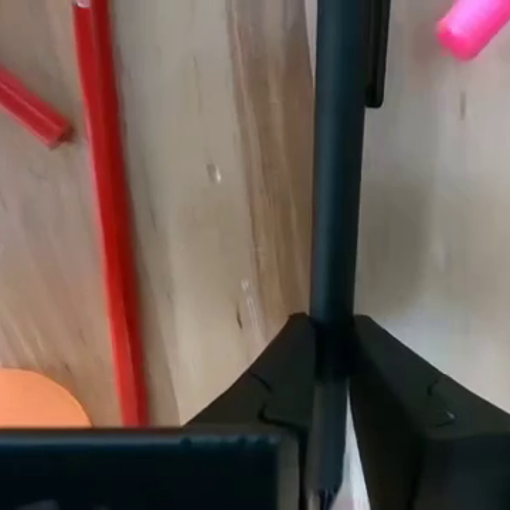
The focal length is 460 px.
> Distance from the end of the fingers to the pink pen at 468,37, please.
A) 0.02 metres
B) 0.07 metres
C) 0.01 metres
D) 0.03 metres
B
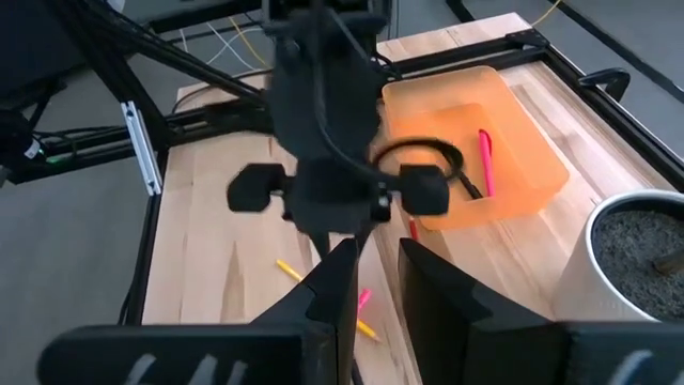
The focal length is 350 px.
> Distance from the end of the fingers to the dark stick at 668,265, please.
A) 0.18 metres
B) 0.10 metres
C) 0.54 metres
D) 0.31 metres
D
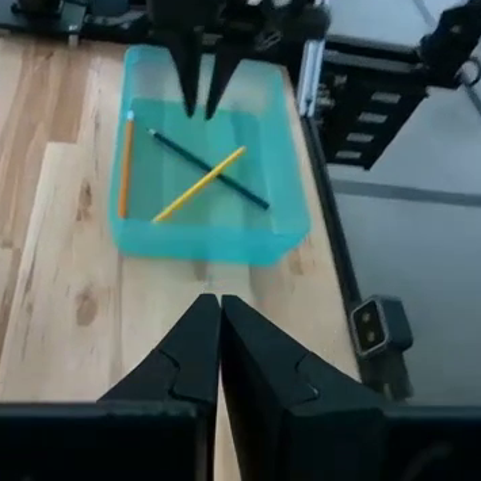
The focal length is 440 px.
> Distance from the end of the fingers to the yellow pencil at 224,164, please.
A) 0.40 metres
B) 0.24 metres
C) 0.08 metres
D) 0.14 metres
A
